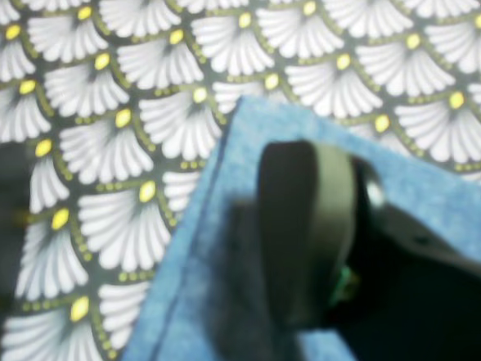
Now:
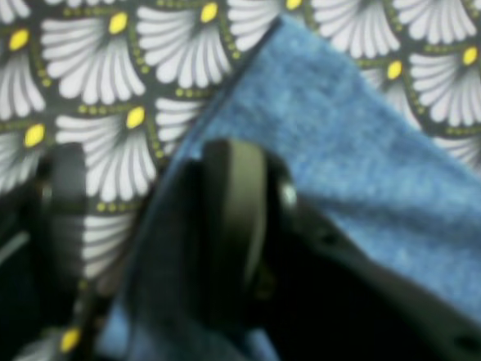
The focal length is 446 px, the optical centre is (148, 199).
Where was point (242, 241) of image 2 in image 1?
moved
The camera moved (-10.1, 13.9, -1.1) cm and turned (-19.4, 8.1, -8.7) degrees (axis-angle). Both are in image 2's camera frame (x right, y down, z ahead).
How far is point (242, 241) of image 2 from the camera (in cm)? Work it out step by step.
Match in image 1: it moved, so can't triangulate
Estimated depth ~ 9.3 cm
